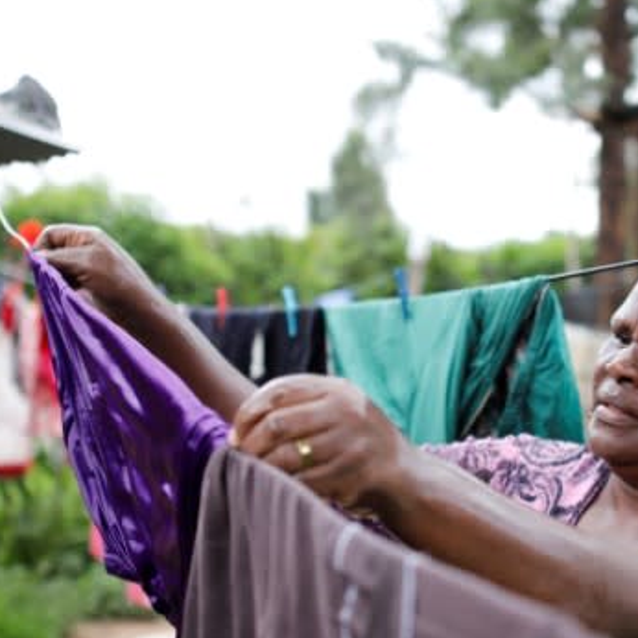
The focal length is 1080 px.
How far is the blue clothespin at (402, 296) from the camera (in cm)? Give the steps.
Edges: (399, 266), (407, 320)
Physical size ≈ 13.9 cm
Apparent size = √((407 − 399)² + (320 − 266)²) = 55 px
Depth = focal length × physical size / apparent size = 1080 × 13.9 / 55 = 272.9 cm
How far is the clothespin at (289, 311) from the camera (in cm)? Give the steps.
Edges: (288, 285), (295, 337)
Physical size ≈ 14.9 cm
Apparent size = √((295 − 288)² + (337 − 285)²) = 52 px
Depth = focal length × physical size / apparent size = 1080 × 14.9 / 52 = 309.5 cm
